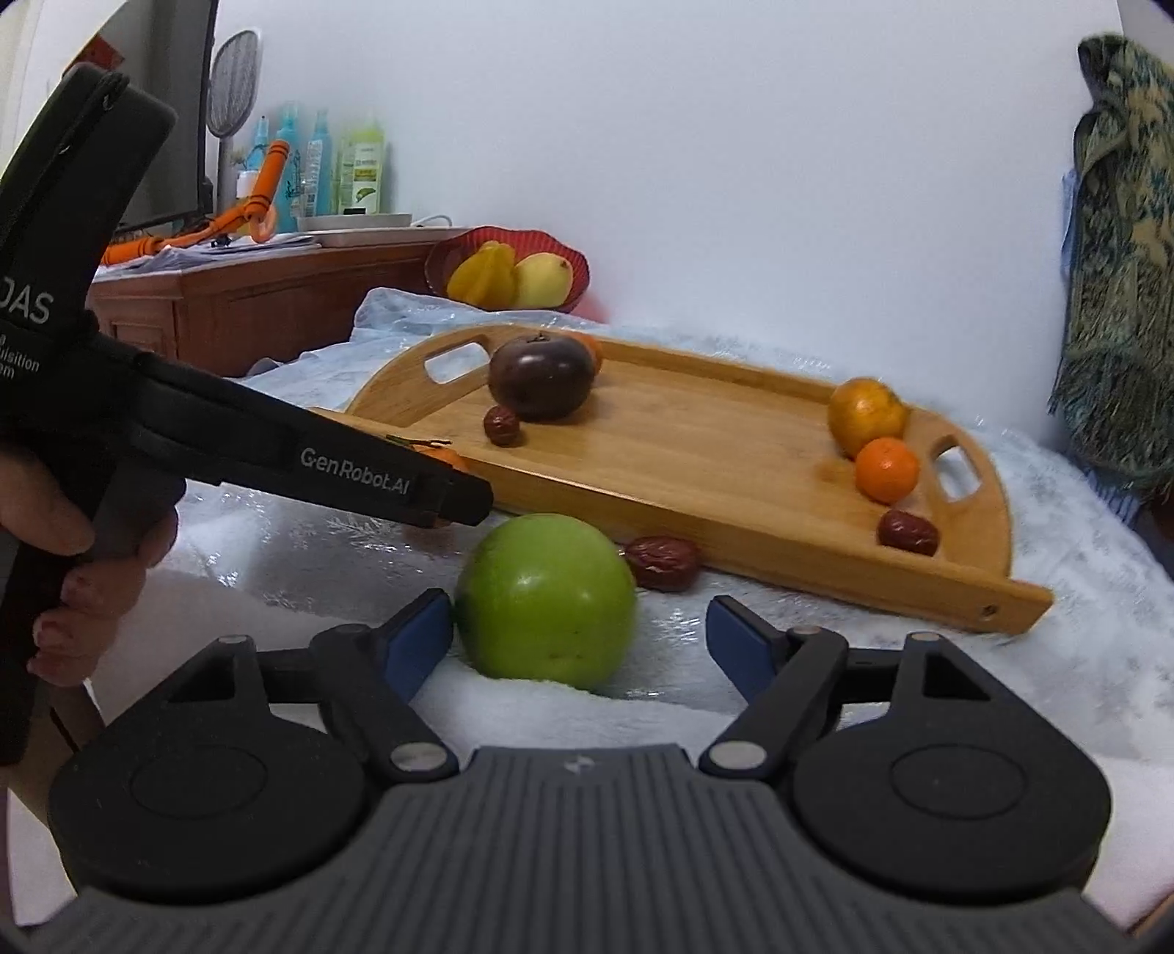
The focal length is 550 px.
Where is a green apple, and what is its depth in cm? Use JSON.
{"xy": [544, 591], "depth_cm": 12.2}
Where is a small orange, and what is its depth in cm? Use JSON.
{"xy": [886, 465], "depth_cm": 25.1}
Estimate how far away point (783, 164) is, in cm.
62.3
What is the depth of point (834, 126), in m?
0.574
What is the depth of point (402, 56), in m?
0.744
